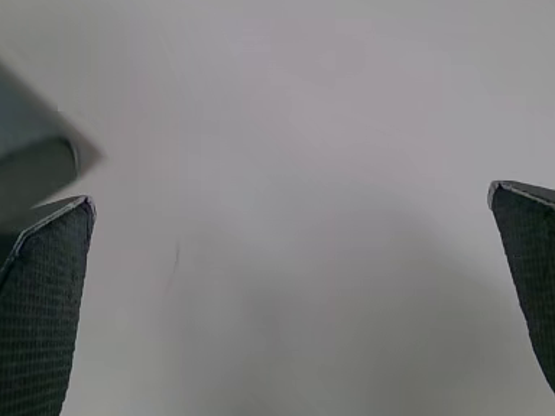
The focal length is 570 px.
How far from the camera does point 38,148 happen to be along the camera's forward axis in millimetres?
201

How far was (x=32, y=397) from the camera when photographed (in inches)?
2.81

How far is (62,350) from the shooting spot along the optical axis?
0.083 meters

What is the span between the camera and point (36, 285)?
0.242ft

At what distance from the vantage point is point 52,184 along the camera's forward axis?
0.709 feet

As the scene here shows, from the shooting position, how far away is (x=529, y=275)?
9.3cm

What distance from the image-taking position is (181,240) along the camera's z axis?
20.0 centimetres

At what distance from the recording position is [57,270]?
8.1cm

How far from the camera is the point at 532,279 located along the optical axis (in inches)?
3.63
